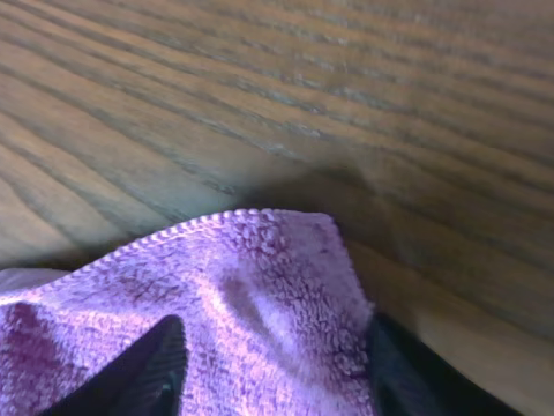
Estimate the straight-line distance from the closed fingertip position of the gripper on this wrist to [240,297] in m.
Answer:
0.015

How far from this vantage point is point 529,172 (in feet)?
0.317

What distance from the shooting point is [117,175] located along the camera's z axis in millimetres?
135

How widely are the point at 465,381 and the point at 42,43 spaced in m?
0.173

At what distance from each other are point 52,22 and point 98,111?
1.61 inches

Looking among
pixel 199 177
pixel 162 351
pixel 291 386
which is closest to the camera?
pixel 162 351

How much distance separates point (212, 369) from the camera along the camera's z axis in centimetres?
11.4

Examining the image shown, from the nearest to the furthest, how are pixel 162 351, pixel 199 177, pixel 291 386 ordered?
1. pixel 162 351
2. pixel 291 386
3. pixel 199 177

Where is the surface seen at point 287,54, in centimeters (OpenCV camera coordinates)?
(0.3, -4.6, 11.3)

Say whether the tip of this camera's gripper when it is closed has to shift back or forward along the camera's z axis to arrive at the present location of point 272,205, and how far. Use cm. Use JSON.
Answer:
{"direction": "forward", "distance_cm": 2.3}

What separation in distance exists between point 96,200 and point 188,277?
57 millimetres

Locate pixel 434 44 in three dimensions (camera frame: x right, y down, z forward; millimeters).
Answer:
(43, -44, 101)

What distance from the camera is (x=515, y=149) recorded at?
97 mm

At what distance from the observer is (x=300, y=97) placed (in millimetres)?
113

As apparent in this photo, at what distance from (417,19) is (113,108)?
104 millimetres

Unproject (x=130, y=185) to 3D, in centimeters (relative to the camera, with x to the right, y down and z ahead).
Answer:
(-5.3, -0.8, 13.4)

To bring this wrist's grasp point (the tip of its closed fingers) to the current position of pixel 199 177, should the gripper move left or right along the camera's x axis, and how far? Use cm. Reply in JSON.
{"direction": "left", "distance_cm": 2.4}

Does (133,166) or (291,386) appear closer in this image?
(291,386)

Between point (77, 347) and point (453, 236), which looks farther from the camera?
point (77, 347)

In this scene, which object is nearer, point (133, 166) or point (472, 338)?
point (472, 338)

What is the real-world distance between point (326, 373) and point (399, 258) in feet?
0.124

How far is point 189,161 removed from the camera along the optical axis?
0.126 meters

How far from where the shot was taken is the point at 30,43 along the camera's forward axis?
144 mm

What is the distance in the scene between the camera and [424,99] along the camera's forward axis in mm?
103

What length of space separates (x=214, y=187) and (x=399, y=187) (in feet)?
0.191

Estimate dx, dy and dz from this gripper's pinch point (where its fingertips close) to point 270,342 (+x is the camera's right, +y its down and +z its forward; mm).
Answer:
(0, 2, 7)

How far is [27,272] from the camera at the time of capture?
142mm
